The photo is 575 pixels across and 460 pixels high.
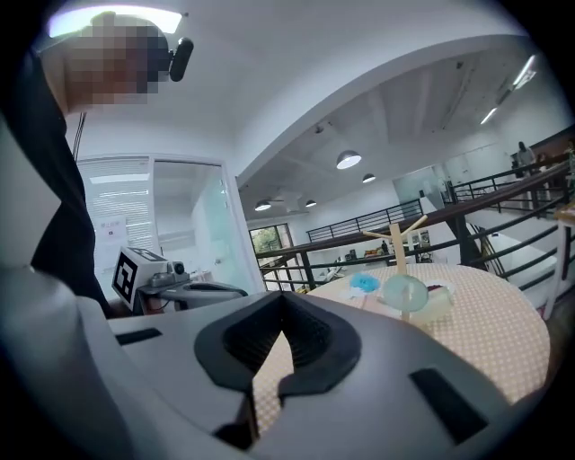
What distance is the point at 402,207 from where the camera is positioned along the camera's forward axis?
476.6 cm

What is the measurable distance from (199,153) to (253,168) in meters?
0.793

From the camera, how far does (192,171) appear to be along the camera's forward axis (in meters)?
1.577

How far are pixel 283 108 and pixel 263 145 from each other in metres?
0.486

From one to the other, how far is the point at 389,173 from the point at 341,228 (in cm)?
338.0

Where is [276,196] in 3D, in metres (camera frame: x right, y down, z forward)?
(-0.329, -1.220, 5.323)

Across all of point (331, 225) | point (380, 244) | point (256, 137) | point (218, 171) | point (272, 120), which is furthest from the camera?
point (331, 225)

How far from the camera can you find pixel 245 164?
176.2 cm

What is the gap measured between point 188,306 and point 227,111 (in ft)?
9.887

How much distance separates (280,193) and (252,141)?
12.223ft

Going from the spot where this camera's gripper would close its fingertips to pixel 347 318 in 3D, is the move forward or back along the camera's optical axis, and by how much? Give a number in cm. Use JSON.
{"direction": "back", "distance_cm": 4.1}

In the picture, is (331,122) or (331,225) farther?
(331,225)

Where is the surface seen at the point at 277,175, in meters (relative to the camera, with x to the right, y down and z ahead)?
(-0.283, -1.980, 5.044)

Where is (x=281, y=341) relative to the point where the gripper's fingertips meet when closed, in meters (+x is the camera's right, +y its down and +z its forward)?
(-0.004, 0.388, 0.321)

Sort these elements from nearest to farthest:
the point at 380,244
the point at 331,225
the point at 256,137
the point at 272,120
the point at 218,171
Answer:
the point at 272,120 < the point at 256,137 < the point at 218,171 < the point at 380,244 < the point at 331,225

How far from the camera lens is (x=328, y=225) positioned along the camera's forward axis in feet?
22.968

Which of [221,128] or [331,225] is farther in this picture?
[331,225]

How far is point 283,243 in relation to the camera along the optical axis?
7200 millimetres

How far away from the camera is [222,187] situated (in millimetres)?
1809

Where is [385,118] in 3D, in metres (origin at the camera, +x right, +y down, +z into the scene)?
(3.080, -3.306, 2.870)

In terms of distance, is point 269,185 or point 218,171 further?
point 269,185

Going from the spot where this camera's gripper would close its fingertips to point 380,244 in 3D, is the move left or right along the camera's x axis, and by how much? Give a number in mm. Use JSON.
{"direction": "right", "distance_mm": 4173}

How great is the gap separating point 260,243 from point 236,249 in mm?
4516

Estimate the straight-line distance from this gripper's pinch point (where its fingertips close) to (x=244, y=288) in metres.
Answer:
1.971

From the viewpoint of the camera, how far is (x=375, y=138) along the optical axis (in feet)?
12.900

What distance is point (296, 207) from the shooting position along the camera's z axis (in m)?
5.591

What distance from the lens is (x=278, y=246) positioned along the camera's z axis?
688.4 centimetres
